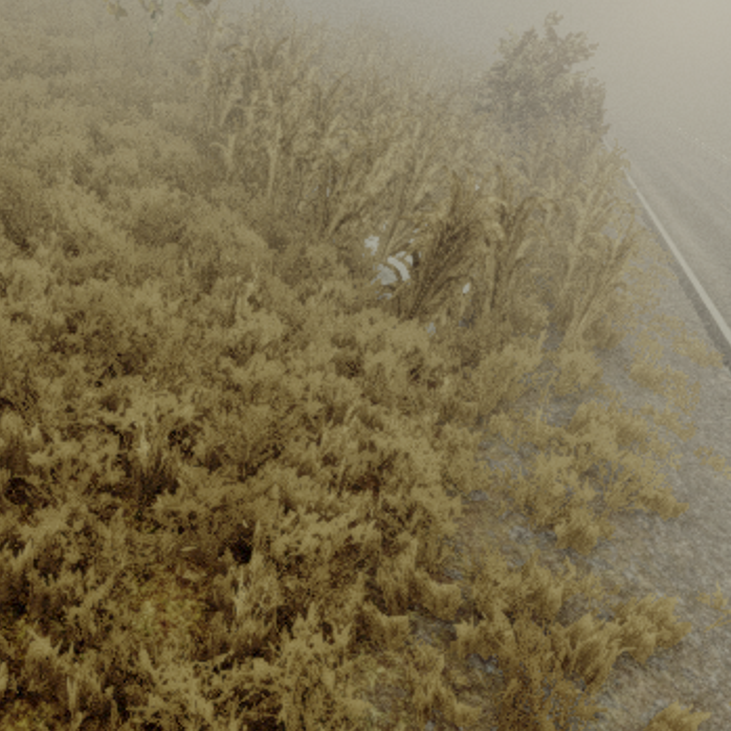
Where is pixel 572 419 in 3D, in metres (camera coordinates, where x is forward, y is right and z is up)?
(6.24, 1.92, -0.51)

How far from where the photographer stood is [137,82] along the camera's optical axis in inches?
452

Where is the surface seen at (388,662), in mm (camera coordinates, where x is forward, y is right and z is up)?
(3769, 126, -1688)

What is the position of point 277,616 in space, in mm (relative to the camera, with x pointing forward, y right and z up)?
(3741, -499, -1417)

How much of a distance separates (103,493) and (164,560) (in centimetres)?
53

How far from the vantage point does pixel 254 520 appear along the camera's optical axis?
3966 mm

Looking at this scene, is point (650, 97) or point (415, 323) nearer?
point (415, 323)

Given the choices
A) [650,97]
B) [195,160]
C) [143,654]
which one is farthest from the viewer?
[650,97]

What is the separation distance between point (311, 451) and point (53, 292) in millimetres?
2576

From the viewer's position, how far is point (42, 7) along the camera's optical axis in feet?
49.1

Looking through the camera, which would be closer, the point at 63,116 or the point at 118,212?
the point at 118,212

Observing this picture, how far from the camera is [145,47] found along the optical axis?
45.7 feet

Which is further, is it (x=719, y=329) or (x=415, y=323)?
(x=719, y=329)

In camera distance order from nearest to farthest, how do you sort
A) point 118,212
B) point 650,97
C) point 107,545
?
point 107,545
point 118,212
point 650,97

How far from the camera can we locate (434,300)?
7.28 m

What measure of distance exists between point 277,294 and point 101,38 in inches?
385

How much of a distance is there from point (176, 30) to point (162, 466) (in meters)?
16.8

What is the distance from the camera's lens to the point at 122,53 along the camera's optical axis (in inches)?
532

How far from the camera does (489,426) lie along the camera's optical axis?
6060 millimetres

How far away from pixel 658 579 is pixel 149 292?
4.50 metres

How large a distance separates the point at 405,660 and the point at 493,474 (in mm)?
2108

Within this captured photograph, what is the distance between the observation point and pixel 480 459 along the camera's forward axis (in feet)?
18.8
